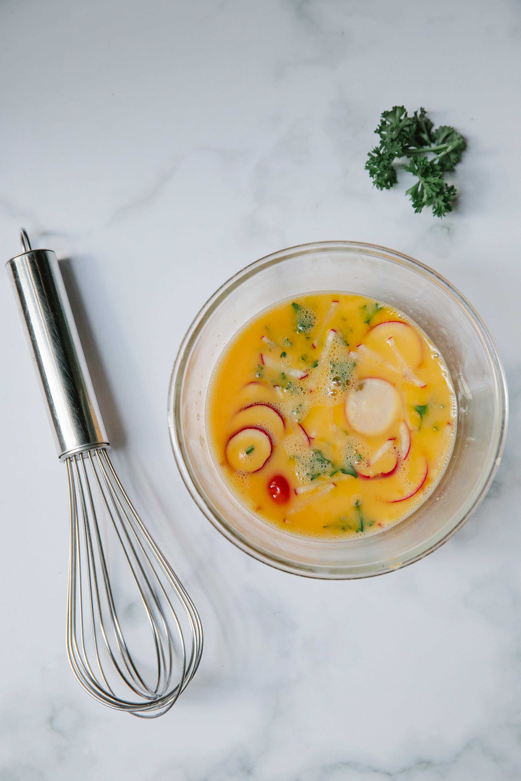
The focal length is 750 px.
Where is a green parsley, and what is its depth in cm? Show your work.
Position in the image: (417, 151)
Opposite edges: (384, 111), (452, 208)
Size in pixels = sqrt((452 - 384)^2 + (208 - 111)^2) = 118 px
Actual size: about 6.2 cm
Depth = focal length * actual size / size in pixels = 750 * 6.2 / 118 = 39.4 cm
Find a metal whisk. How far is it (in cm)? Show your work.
Position in the image: (105, 519)
Opposite edges: (23, 230), (151, 718)
Size in pixels = sqrt((151 - 23)^2 + (718 - 230)^2) = 505 px
Actual size: about 27.2 cm
Depth = focal length * actual size / size in pixels = 750 * 27.2 / 505 = 40.4 cm
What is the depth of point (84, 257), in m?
0.40
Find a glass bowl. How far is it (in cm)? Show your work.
Position in the image: (435, 323)
Opposite edges: (219, 288), (468, 515)
Size in pixels = sqrt((468 - 219)^2 + (515 - 288)^2) = 337 px
Actual size: about 17.0 cm
Depth = focal length * actual size / size in pixels = 750 * 17.0 / 337 = 37.8 cm
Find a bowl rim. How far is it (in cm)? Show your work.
Position in the image: (186, 354)
Opposite edges: (202, 511), (446, 279)
Size in pixels = sqrt((446 - 202)^2 + (511 - 279)^2) = 337 px
Actual size: about 16.4 cm
Depth = focal length * actual size / size in pixels = 750 * 16.4 / 337 = 36.5 cm
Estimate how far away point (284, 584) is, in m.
0.40
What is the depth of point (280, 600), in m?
0.40
